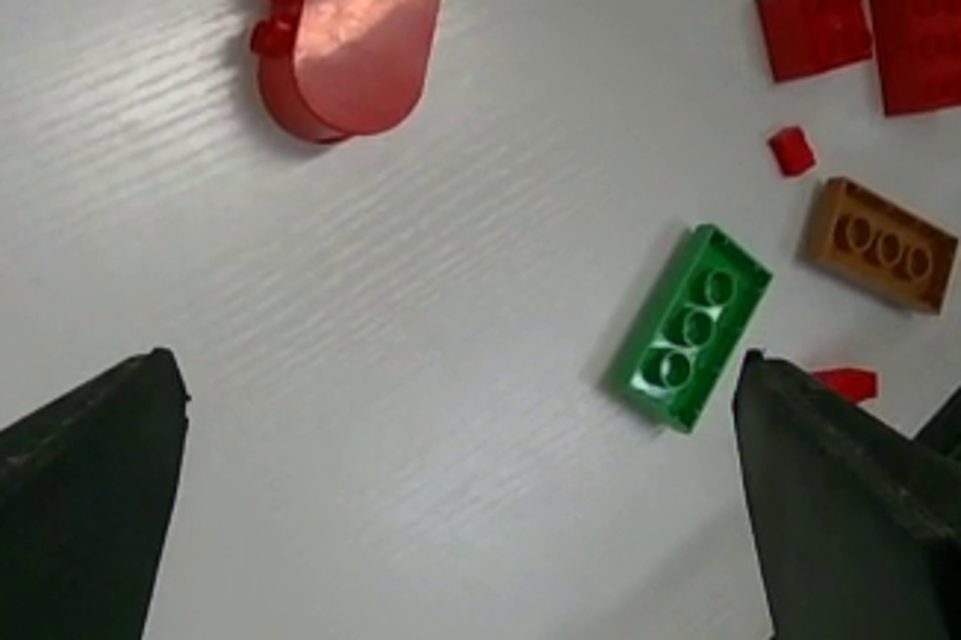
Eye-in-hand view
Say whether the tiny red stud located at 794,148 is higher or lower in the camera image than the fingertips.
Higher.
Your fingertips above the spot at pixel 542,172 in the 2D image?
Nope.
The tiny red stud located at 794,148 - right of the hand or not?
Yep.
